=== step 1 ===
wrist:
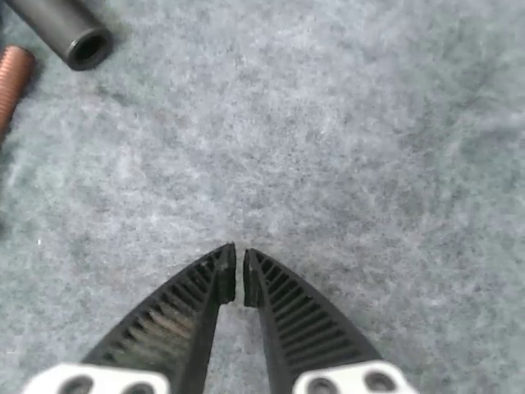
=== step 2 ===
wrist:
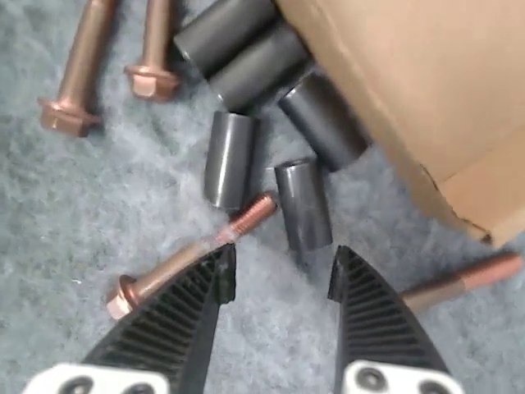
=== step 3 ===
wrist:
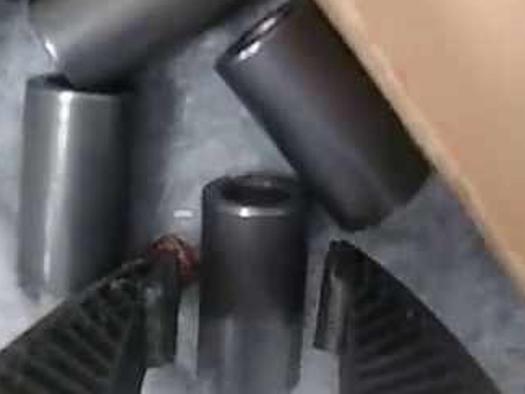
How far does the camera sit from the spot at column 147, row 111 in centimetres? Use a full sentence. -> The image puts the spot at column 147, row 111 at a depth of 12.4 centimetres.
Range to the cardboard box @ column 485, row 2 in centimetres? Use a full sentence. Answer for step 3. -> The estimated depth of the cardboard box @ column 485, row 2 from the camera is 12.1 centimetres.
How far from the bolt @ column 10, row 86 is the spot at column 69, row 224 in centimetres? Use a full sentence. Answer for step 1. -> The distance of the spot at column 69, row 224 from the bolt @ column 10, row 86 is about 5.1 centimetres.
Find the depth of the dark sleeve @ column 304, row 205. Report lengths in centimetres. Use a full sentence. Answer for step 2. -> The image puts the dark sleeve @ column 304, row 205 at a depth of 14.1 centimetres.
